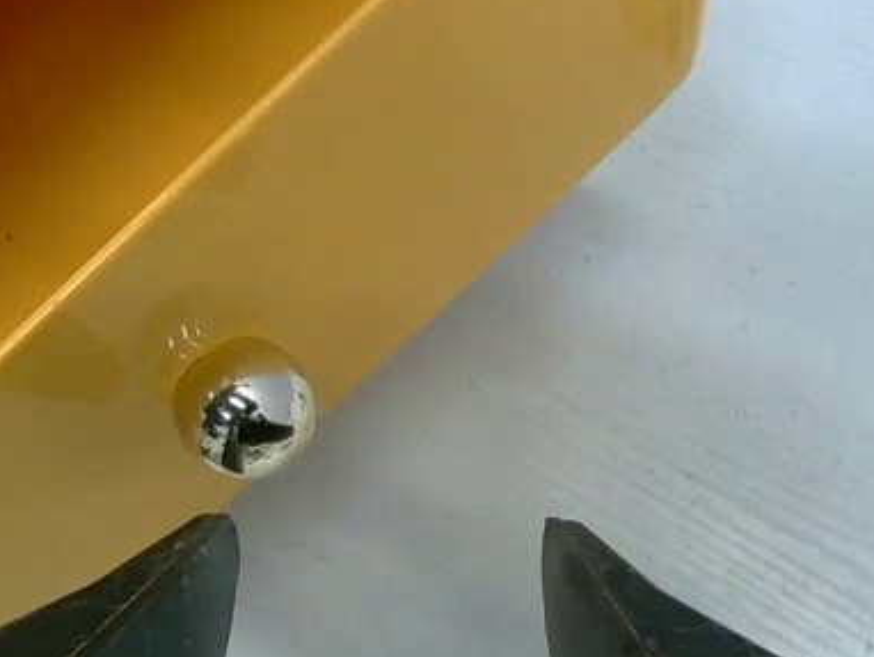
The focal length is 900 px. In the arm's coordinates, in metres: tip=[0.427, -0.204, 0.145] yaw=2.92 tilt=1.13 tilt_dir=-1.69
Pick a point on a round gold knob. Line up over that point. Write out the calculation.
Round gold knob: pixel (243, 404)
Going straight down, the gripper lands at: (487, 589)
Gap right in the picture ≈ -0.014 m
Gap up in the picture ≈ 0.016 m
Picture right, in the arm's axes = (cos(yaw), sin(yaw)) = (cos(2.92), sin(2.92)) = (-0.976, 0.220)
Picture up, in the arm's axes = (-sin(yaw), cos(yaw)) = (-0.220, -0.976)
Move = gap right × picture right + gap up × picture up = -0.014 × (-0.976, 0.220) + 0.016 × (-0.220, -0.976) = (0.010, -0.019) m
Goal = tip + move = (0.427, -0.204) + (0.010, -0.019) = (0.437, -0.223) m
Length of the move = √(0.010² + (-0.019)²) = 0.021 m
Lined up to begin with (within 0.02 m)? 0.021 ≥ 0.02, so no
